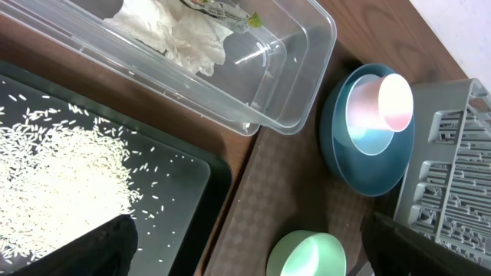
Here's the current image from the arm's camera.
Which is in closer range of the fingertips, the pink cup or the large blue plate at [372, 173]? Answer: pink cup
Which is in closer range of the fingertips, the mint-green bowl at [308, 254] or the white tissue? Answer: white tissue
